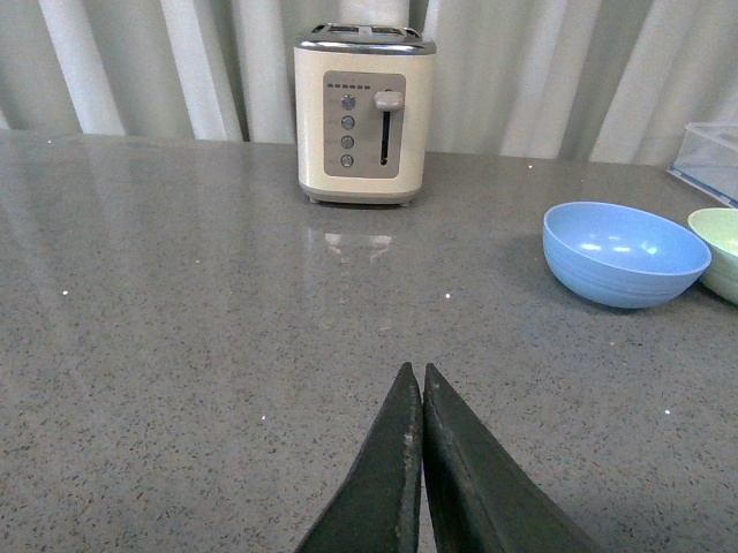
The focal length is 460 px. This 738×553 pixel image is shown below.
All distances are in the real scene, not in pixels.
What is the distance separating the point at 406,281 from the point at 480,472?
359 mm

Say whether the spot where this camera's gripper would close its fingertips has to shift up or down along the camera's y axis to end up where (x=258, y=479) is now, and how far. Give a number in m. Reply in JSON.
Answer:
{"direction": "down", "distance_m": 0.084}

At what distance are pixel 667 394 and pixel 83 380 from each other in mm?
392

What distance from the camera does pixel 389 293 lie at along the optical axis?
40.6 centimetres

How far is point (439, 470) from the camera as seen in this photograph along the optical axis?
0.259 feet

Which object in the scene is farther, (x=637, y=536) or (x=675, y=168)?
(x=675, y=168)

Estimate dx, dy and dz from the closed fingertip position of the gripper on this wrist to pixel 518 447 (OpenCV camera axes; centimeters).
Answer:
(7.9, 7.5, 16.8)

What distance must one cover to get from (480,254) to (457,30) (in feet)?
1.258

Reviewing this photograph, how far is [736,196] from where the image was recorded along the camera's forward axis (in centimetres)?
62.0

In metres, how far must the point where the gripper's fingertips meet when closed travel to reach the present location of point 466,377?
0.229

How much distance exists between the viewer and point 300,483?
0.799ft

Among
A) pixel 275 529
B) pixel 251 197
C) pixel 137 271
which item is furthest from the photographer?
pixel 251 197

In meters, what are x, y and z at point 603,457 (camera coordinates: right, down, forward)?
(0.137, 0.102, 0.266)

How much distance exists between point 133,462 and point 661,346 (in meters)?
0.377

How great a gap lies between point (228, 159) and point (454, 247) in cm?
41.0

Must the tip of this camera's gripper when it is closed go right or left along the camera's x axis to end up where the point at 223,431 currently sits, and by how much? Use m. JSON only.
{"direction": "left", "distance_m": 0.094}

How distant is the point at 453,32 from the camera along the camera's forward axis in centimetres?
66.1

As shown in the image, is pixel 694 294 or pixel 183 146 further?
pixel 183 146

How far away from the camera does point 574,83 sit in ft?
2.278

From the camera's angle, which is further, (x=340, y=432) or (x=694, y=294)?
(x=694, y=294)

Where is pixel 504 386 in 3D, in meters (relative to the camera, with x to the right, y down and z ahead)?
(0.093, 0.070, 0.313)

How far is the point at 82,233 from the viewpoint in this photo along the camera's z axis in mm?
480

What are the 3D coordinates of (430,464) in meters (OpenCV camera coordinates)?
(0.011, 0.033, 0.083)

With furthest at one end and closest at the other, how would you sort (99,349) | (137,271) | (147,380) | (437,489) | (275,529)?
(137,271) > (99,349) > (147,380) > (275,529) > (437,489)

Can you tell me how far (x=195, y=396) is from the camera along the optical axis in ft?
0.961

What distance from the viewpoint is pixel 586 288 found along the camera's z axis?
0.376 m

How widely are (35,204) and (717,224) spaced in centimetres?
75.3
